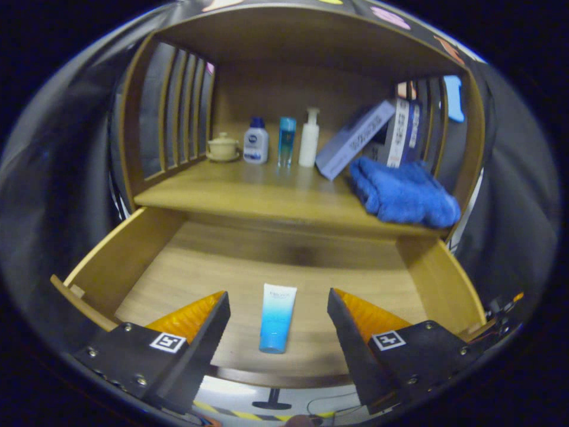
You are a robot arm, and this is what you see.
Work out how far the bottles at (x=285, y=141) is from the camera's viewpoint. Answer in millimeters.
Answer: 452 mm.
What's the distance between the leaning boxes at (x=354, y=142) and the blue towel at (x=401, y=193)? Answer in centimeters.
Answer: 19.3 cm.
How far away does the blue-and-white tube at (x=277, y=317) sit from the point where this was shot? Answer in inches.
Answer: 8.4 in.
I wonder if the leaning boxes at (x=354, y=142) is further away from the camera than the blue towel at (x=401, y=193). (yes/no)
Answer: Yes.
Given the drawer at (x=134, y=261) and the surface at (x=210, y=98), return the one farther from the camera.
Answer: The surface at (x=210, y=98).
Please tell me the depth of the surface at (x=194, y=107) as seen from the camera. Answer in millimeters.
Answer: 374 mm.
